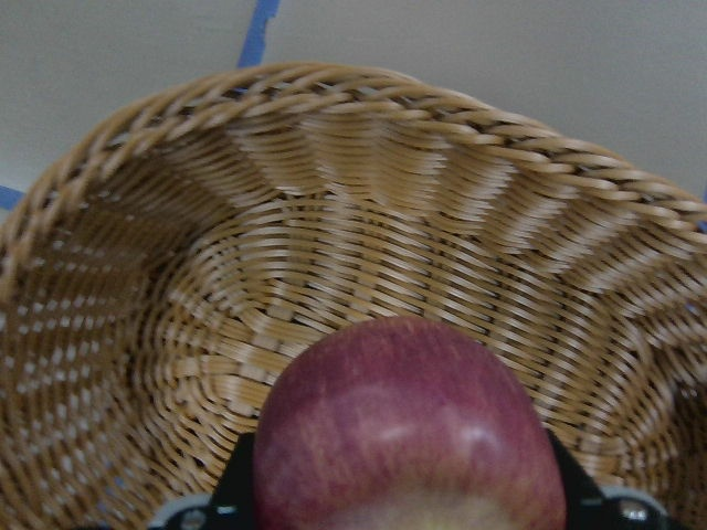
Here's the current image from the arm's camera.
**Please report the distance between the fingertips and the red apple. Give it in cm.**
3.5 centimeters.

